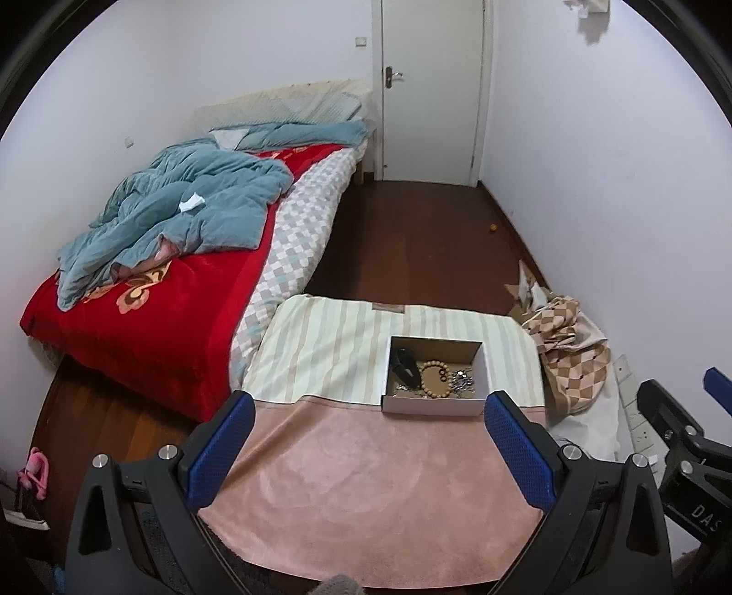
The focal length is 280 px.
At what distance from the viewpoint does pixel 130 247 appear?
706 millimetres

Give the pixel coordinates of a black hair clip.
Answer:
[405,364]

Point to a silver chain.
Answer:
(462, 382)

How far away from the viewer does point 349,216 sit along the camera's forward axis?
6.009ft

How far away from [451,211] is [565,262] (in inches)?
39.88

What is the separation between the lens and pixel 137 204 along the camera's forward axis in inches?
33.87

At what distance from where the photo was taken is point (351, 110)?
1707 millimetres

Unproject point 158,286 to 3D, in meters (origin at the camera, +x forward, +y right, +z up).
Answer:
(0.628, -0.587, 0.068)

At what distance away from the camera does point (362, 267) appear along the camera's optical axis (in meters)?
1.444

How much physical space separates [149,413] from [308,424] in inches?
36.25

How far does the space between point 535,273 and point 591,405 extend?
2.847 ft

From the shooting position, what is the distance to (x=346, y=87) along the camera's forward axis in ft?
5.256

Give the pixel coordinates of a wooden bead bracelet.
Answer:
[435, 378]

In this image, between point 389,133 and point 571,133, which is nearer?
point 571,133

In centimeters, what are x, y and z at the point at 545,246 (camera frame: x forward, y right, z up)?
(124.8, 94.4, 33.8)

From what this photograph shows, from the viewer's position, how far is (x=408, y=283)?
136.0cm

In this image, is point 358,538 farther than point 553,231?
No

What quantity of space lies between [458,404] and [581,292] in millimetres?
959

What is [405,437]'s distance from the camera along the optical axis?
0.432m

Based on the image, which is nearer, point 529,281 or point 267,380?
point 267,380

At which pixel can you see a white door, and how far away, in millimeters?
(430, 87), 1628 millimeters

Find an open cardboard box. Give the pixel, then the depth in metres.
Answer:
(433, 406), 0.427 metres

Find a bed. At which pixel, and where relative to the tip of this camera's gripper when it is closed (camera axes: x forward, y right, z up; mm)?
[151, 284], offset (510, -633, 111)
